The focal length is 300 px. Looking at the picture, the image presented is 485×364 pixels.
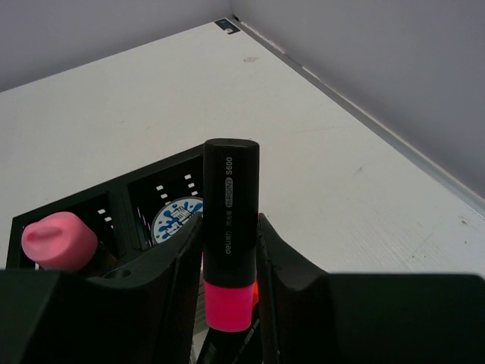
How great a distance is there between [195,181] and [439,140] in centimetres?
33.7

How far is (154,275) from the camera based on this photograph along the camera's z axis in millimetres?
75

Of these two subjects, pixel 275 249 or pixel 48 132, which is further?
pixel 48 132

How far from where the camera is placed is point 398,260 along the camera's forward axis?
321 mm

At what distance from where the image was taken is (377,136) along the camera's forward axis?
447 mm

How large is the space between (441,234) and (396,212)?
0.052 meters

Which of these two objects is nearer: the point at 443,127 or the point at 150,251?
the point at 150,251

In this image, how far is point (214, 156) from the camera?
12.9 cm

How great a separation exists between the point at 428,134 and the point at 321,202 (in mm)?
186

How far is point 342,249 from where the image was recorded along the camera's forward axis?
1.111 feet

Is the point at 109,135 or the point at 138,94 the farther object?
the point at 138,94

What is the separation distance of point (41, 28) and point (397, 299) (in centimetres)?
92.6

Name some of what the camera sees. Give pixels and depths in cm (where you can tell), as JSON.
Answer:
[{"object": "black bin", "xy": [68, 209]}, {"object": "marker", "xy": [229, 190], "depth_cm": 13.0}, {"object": "round blue-and-white sticker", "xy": [176, 219], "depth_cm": 27.7}]

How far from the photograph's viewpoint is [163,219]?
279 mm

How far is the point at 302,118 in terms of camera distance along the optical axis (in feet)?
1.646

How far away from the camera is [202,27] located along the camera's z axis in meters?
0.810

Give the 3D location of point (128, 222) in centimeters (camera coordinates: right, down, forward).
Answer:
(-9.3, 2.9, 24.0)

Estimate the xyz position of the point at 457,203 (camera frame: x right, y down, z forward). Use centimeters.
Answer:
(26.1, 2.1, 35.8)
